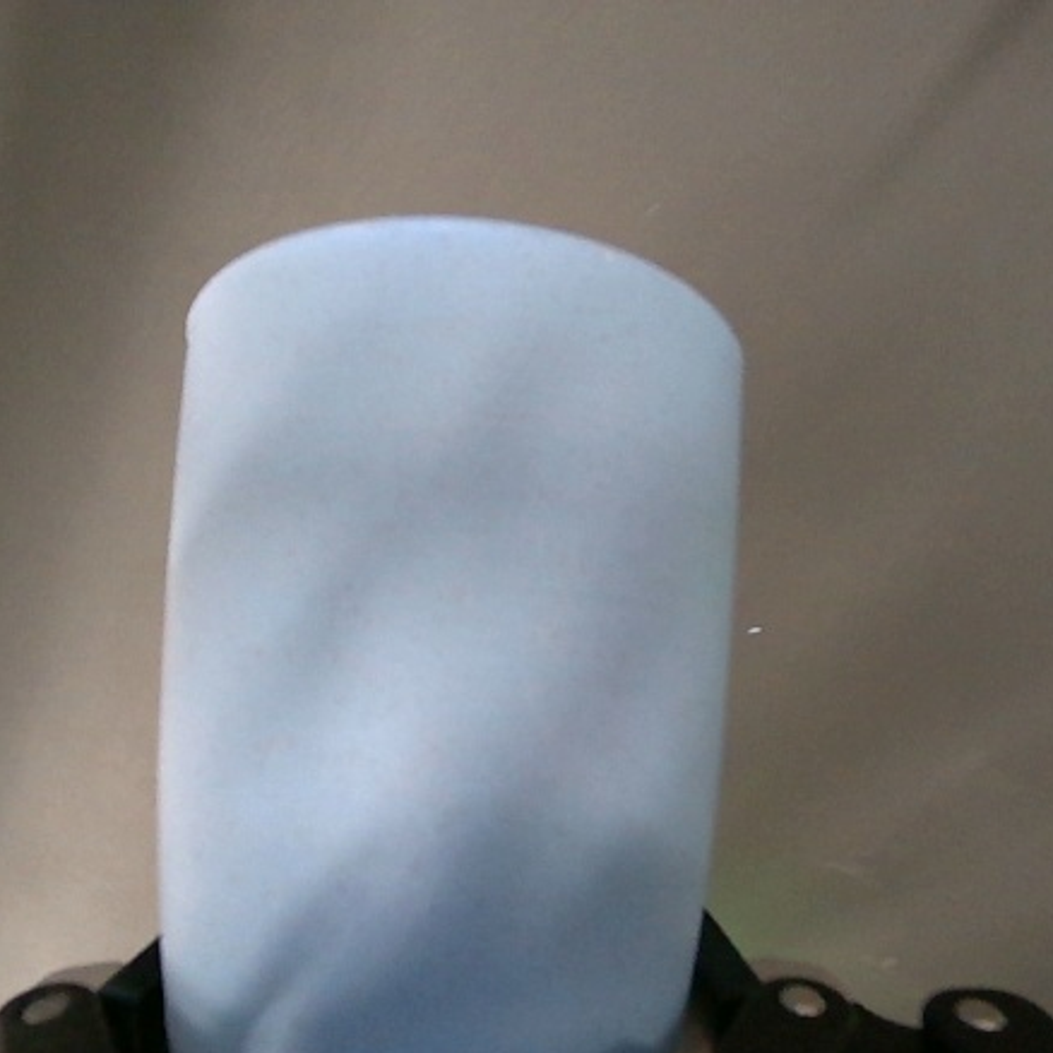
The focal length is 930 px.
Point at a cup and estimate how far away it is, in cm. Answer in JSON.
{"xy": [455, 698], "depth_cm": 9.1}
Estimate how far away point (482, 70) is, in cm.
43.6
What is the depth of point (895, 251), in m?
0.455
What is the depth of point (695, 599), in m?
0.099
